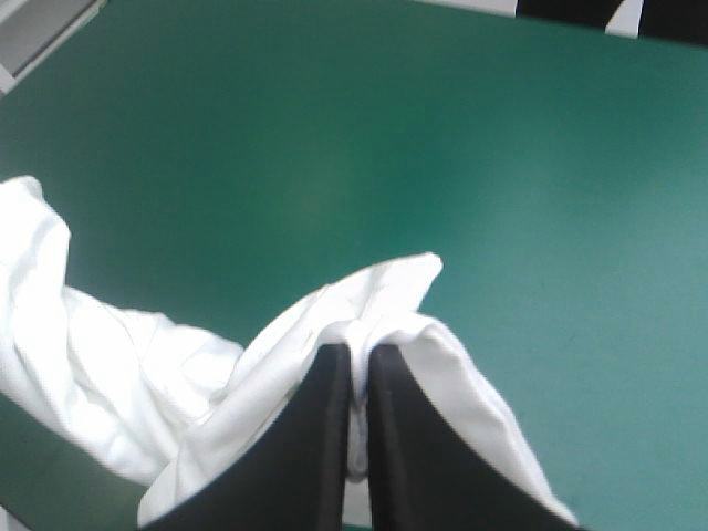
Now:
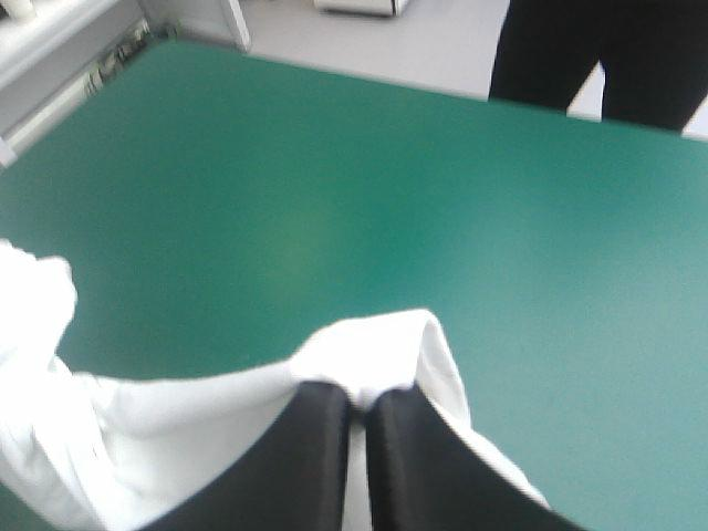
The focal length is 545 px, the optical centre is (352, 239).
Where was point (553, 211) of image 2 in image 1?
[579, 141]
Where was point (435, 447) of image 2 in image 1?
on the gripper
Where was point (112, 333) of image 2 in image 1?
[110, 268]
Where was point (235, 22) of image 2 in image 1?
out of view
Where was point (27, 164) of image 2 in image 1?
[22, 95]
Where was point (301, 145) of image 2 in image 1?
[307, 72]
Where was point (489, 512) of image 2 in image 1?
on the gripper
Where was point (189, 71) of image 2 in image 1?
out of view
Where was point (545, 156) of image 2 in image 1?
[573, 80]
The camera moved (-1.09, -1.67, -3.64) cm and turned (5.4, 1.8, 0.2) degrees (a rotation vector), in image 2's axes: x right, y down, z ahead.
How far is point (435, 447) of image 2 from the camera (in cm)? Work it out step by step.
In image 1: it moves with the camera, so can't triangulate
Depth ≈ 7.9 cm
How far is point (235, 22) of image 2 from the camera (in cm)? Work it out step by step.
In image 1: out of view, so can't triangulate
Depth ≈ 233.8 cm
